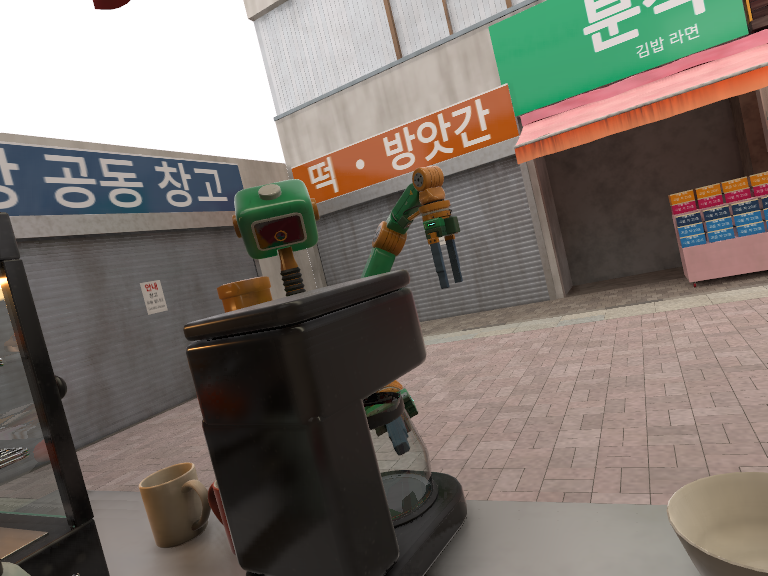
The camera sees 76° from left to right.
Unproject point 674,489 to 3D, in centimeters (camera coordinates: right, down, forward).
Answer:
(118.6, 82.3, 199.0)

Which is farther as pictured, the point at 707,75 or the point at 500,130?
the point at 500,130

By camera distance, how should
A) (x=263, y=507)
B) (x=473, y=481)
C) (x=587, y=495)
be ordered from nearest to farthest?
(x=263, y=507) → (x=587, y=495) → (x=473, y=481)

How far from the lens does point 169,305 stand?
21.623 ft

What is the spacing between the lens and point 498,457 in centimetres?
265.8

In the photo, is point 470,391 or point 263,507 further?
point 470,391

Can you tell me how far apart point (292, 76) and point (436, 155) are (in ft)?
11.229

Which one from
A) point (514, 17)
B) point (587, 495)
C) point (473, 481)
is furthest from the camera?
point (514, 17)

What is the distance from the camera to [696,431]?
2419 millimetres

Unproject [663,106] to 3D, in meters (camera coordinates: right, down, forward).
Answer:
(3.148, -2.045, 5.490)

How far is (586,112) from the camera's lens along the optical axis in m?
6.440

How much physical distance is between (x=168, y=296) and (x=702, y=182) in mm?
8046

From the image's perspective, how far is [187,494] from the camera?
71.6 centimetres

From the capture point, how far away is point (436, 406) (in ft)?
12.405

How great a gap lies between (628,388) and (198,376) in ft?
10.767

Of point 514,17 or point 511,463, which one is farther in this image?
point 514,17

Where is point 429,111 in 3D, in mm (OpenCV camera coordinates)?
(749, -2905, 8023)

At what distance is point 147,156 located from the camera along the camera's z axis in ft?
21.683

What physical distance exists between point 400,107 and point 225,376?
838.1 cm

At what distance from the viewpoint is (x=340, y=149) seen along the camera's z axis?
343.61 inches

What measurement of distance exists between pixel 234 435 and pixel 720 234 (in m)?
6.666

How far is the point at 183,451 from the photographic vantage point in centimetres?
421.5

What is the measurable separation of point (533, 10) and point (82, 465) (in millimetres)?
7886
